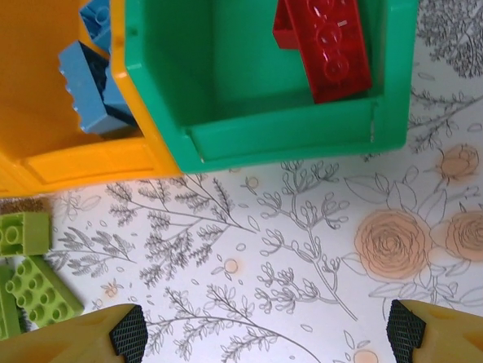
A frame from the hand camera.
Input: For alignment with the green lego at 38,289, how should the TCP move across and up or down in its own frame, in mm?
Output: 169mm left and 92mm down
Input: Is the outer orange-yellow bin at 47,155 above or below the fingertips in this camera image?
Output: above
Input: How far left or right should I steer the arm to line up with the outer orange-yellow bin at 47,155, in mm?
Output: 137mm left
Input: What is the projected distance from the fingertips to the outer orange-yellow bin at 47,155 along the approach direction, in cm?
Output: 12.4cm
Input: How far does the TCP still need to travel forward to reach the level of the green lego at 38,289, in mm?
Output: 116mm
